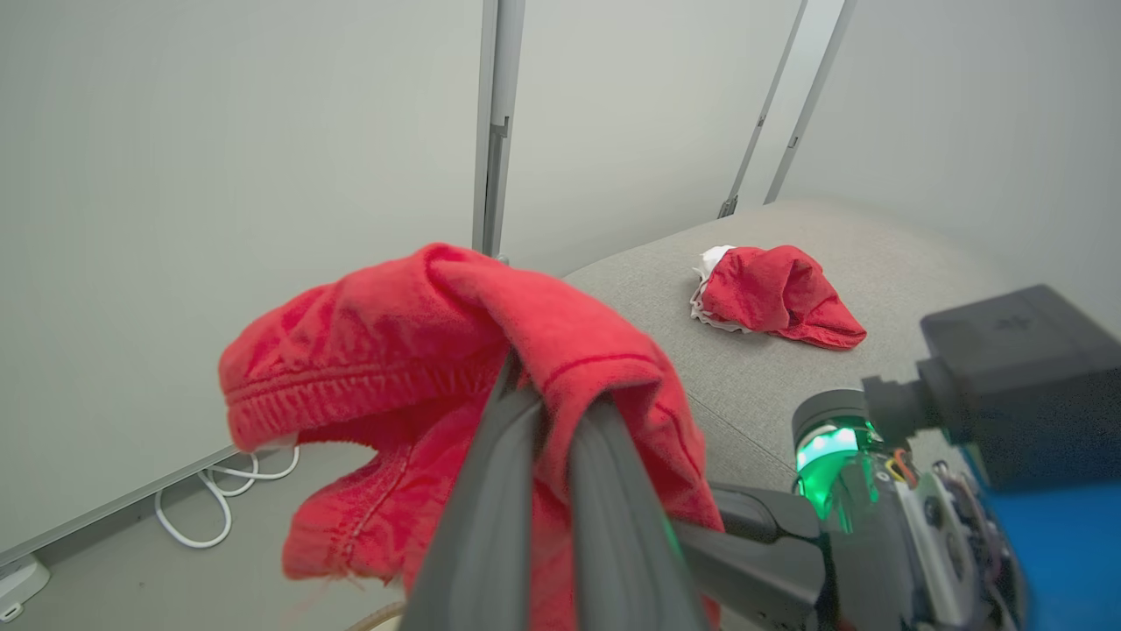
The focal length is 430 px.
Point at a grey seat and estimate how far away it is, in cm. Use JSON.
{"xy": [900, 272], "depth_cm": 71.2}
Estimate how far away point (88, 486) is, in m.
0.481
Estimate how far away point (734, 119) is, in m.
1.275
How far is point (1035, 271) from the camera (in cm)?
97.5
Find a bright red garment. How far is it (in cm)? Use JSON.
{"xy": [768, 292], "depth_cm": 44.3}
